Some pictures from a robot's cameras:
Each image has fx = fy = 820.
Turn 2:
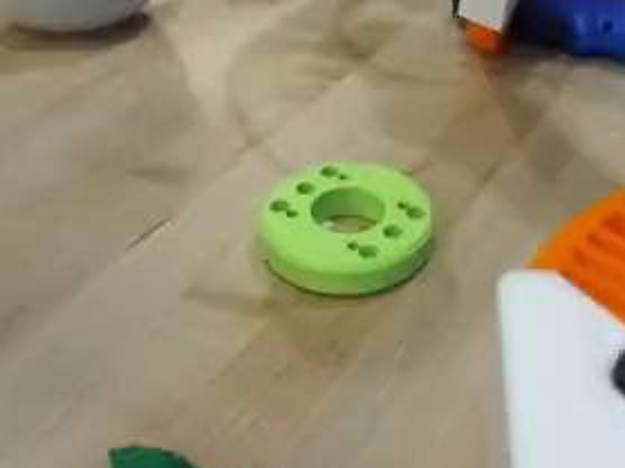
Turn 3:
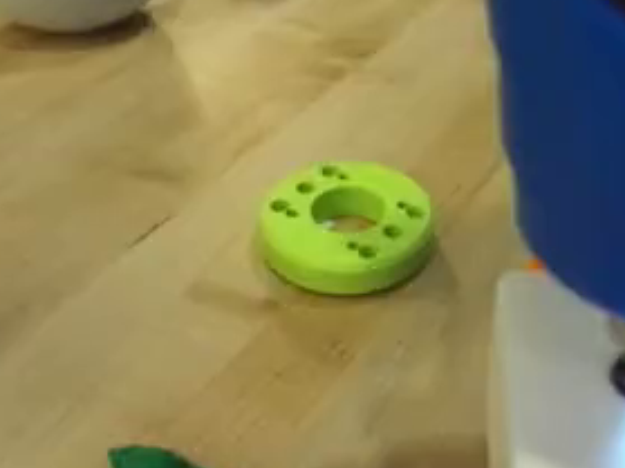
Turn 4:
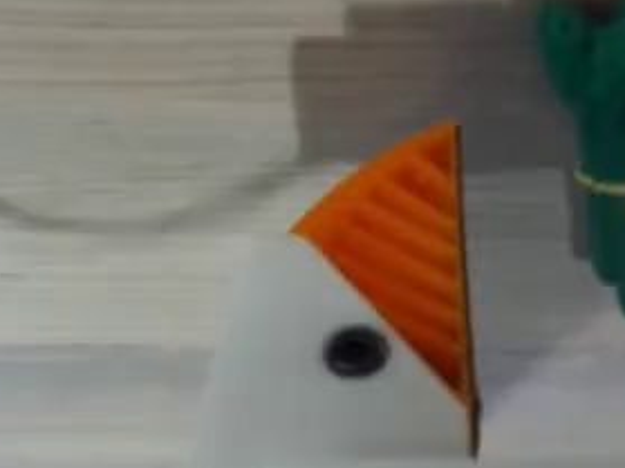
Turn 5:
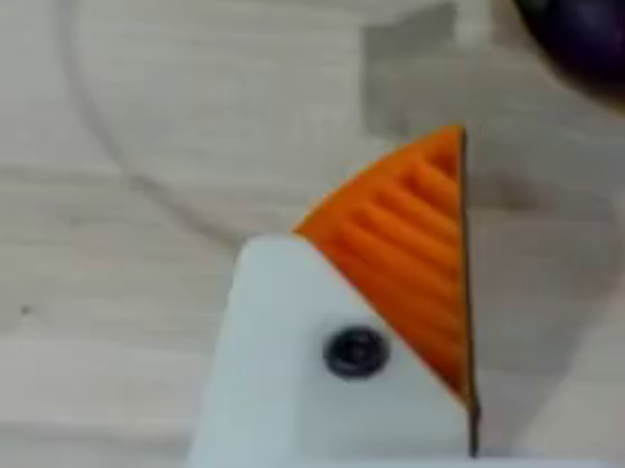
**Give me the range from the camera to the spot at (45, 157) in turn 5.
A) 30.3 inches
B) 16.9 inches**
B

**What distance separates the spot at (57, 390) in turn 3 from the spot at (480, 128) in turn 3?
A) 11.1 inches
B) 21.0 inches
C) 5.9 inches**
A

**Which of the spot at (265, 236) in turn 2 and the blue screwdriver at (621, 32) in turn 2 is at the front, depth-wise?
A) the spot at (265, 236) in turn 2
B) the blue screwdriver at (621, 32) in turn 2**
A

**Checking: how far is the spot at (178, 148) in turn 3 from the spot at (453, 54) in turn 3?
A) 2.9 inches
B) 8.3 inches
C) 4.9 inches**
B

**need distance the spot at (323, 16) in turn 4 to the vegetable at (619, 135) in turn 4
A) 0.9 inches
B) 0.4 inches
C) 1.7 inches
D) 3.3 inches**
D

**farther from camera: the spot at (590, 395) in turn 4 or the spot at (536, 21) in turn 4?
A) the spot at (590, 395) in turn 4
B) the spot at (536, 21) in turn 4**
A

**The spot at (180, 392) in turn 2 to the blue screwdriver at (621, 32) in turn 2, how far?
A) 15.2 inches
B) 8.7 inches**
A

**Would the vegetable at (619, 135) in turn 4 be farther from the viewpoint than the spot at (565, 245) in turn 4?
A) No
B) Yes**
A

